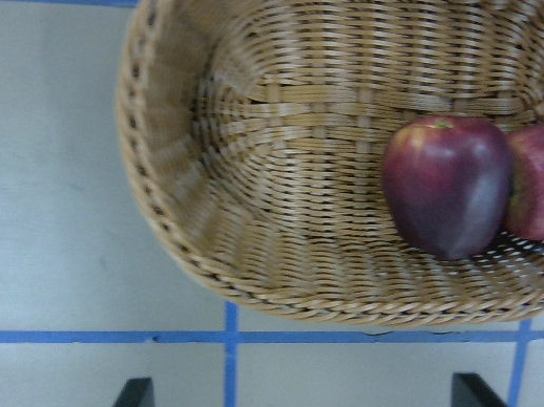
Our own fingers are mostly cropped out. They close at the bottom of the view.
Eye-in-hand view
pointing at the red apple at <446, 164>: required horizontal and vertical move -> 0.095 m to the right and 0.074 m up should do it.
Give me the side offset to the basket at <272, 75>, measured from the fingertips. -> About 0.007 m to the left, I think.
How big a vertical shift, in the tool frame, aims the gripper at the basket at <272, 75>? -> Estimate: 0.133 m up.
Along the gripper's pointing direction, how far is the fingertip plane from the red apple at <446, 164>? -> That'd be 0.131 m.
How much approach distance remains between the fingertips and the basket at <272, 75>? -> 0.176 m or so.
